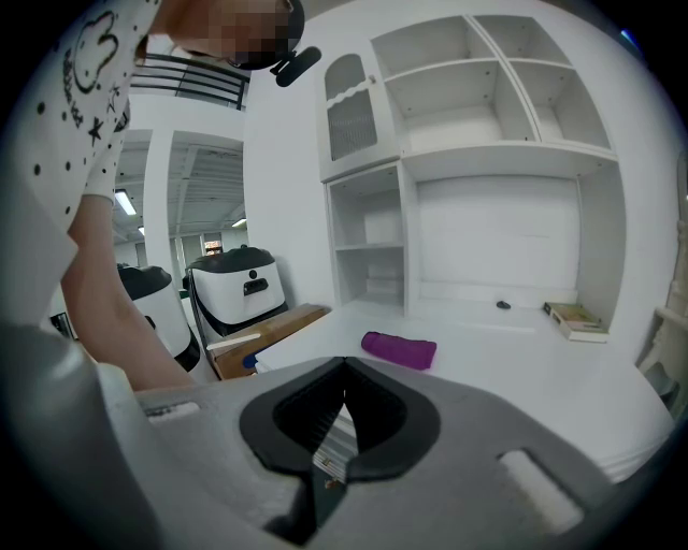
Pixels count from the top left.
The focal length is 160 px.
What's the depth to pixel (356, 152)?
(A) 9.7 inches
(B) 17.5 inches
-> (B)
What's the depth to pixel (416, 143)?
(A) 4.4 inches
(B) 20.7 inches
(C) 9.5 inches
-> (B)
What's the depth to pixel (329, 190)?
(A) 37.1 inches
(B) 63.1 inches
(C) 21.8 inches
-> (C)
What's the depth to pixel (301, 276)?
(A) 43.6 inches
(B) 25.0 inches
-> (A)
What's the depth to pixel (298, 279)?
(A) 44.8 inches
(B) 89.7 inches
-> (A)
What's the depth to pixel (197, 234)?
(A) 283.7 inches
(B) 172.5 inches
-> (B)
Is pixel (431, 187) more distant from the camera than 30 inches?
(A) Yes
(B) No
-> (B)
